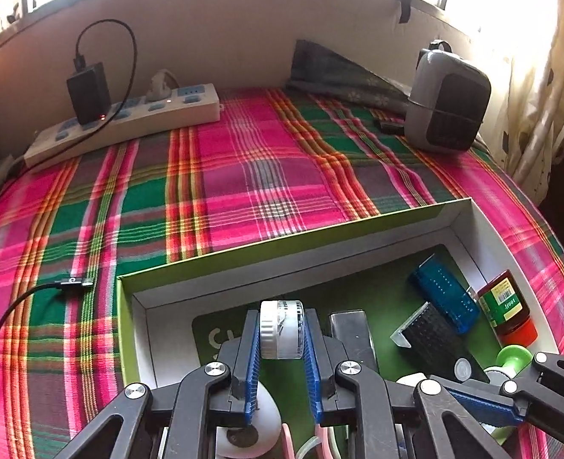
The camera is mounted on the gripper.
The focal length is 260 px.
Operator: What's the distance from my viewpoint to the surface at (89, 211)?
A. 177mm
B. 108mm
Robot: A
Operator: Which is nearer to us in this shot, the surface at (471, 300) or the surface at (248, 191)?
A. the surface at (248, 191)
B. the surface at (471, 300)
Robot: B
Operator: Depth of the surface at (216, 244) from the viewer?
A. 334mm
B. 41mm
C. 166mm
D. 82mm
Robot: C
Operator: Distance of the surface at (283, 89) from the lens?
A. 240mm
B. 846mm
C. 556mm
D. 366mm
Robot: D
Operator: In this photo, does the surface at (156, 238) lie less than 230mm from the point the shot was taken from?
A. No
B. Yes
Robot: B
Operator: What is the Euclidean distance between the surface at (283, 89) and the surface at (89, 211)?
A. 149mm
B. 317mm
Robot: B
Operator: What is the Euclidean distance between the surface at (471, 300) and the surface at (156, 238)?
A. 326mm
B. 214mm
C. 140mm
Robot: B
